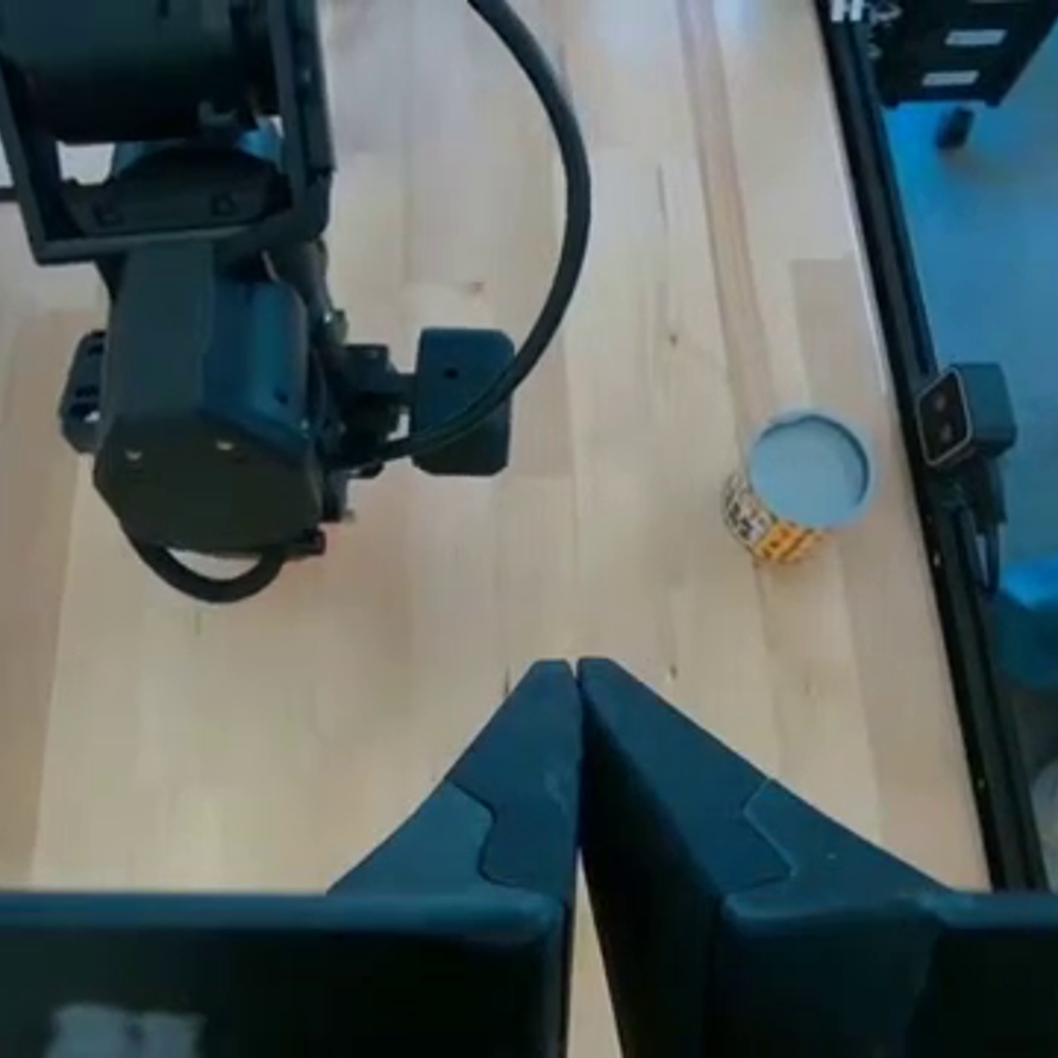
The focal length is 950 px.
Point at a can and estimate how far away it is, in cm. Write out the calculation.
Location: (797, 495)
Edge pixels: (741, 541), (853, 429)
Apparent size = √((853 - 741)² + (541 - 429)²) = 158 px
Actual size ≈ 8.1 cm
Distance = focal length × actual size / apparent size = 950 × 8.1 / 158 = 48.7 cm
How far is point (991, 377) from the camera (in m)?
0.50
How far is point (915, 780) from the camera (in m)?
0.49
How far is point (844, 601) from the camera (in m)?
0.52
